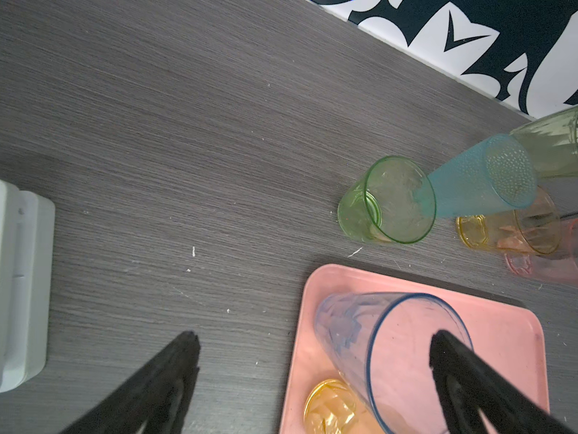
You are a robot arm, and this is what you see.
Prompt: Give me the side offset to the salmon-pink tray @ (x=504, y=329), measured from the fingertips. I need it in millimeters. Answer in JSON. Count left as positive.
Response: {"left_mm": -288}

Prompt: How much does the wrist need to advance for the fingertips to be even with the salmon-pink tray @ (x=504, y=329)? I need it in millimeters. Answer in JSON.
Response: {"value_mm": 181}

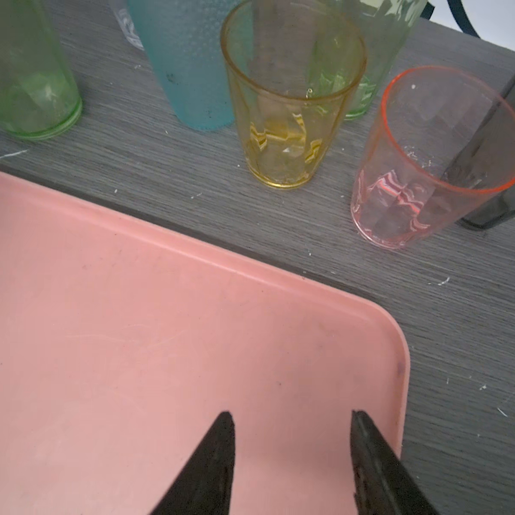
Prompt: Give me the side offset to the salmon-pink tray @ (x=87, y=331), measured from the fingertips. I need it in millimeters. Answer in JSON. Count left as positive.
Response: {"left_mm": 126}

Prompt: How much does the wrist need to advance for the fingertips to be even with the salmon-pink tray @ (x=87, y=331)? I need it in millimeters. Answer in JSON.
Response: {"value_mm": 80}

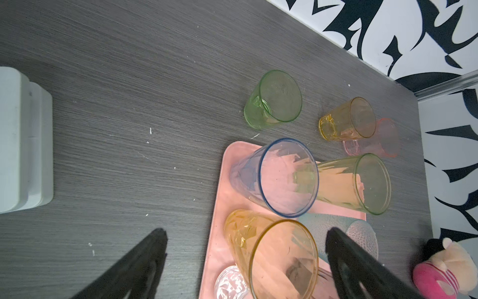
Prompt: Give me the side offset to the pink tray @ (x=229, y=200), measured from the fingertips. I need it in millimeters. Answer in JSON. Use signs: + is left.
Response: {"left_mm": 24}

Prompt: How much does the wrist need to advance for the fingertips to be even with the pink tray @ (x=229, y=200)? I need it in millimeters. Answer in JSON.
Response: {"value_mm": 162}

